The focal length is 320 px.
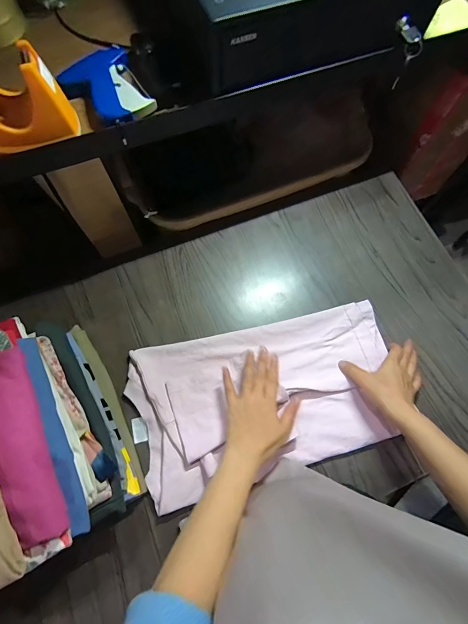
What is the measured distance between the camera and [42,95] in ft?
1.141

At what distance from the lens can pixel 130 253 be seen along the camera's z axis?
2.688 ft

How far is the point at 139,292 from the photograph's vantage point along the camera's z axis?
636mm

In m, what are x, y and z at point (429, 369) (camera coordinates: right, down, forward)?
(0.373, 0.110, 0.609)

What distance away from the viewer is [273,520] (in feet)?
1.099

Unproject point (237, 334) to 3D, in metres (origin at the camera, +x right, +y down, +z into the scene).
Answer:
(0.006, 0.042, 0.602)

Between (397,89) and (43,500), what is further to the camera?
(397,89)

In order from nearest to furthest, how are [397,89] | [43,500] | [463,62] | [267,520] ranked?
[43,500], [267,520], [463,62], [397,89]

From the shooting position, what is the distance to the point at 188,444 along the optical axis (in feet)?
1.716

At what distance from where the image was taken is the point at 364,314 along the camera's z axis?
61.4 cm

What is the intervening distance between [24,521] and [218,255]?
51.2cm

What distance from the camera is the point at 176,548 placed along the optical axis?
354mm

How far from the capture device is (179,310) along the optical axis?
0.628m

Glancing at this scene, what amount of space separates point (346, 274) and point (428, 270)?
17.8 centimetres

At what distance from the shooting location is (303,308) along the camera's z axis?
2.074 ft

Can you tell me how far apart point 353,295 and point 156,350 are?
1.326ft

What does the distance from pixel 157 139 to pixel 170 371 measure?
511 millimetres

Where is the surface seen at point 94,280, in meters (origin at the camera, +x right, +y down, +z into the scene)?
(-0.283, -0.064, 0.643)

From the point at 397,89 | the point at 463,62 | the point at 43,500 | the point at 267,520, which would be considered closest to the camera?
the point at 43,500

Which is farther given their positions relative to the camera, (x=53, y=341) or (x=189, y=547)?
(x=53, y=341)

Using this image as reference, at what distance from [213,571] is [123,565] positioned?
0.263m

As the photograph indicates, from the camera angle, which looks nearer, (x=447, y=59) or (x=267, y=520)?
(x=267, y=520)

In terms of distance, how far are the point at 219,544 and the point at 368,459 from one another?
31.6 cm
